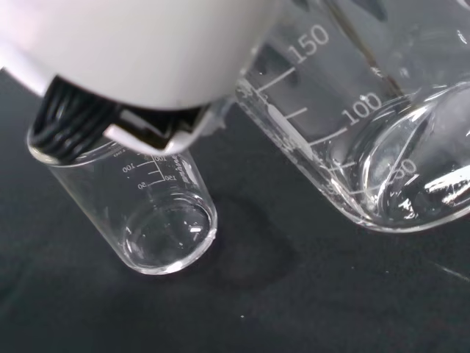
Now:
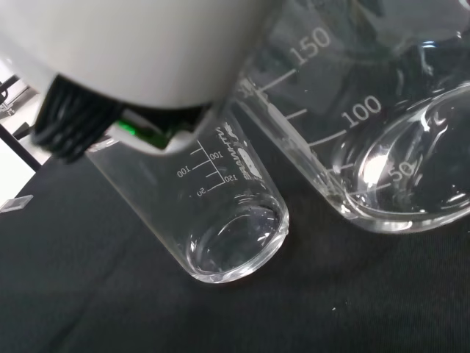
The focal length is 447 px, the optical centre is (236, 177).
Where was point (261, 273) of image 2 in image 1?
[188, 271]
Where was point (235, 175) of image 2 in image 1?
[174, 176]
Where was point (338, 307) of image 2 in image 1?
[245, 315]
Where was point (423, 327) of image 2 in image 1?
[305, 344]
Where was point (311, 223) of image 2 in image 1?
[235, 231]
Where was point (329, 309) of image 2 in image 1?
[238, 316]
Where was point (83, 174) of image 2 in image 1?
[17, 120]
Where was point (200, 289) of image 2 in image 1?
[131, 276]
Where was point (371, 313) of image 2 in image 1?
[269, 325]
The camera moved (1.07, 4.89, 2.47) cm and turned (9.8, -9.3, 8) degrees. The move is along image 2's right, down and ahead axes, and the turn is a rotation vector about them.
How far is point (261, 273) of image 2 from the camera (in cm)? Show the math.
In image 1: (188, 271)
Lens distortion: small
Without the rotation = (188, 271) rotated by (-9.8, 9.3, -8) degrees = (280, 355)
Parallax in y = 355 - 273 = 82 px
Pixels from centre = 355 - 177 = 178 px
Depth = (focal length · move down - pixels from centre · move ahead) / parallax = (447 · 4.89 - 178 · 2.47) / 82 = (2185.83 - 439.66) / 82 = 1746.17 / 82 = 21.3 cm
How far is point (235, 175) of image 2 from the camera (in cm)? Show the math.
In image 1: (174, 176)
Lens distortion: small
Without the rotation = (174, 176) rotated by (-9.8, 9.3, -8) degrees = (252, 256)
Parallax in y = 256 - 175 = 81 px
Pixels from centre = 256 - 177 = 79 px
Depth = (focal length · move down - pixels from centre · move ahead) / parallax = (447 · 4.89 - 79 · 2.47) / 81 = (2185.83 - 195.13) / 81 = 1990.7 / 81 = 24.6 cm
